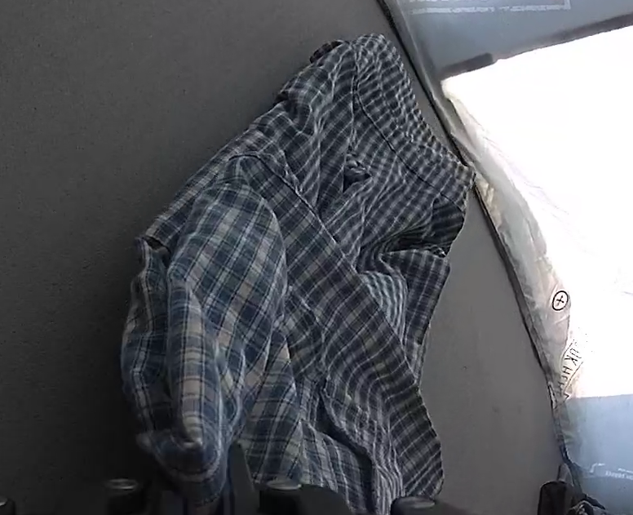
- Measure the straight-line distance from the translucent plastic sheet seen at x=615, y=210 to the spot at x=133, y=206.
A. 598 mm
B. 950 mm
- A
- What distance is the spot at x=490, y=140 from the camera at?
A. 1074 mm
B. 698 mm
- B
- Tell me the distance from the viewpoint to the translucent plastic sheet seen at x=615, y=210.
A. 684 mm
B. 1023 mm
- A
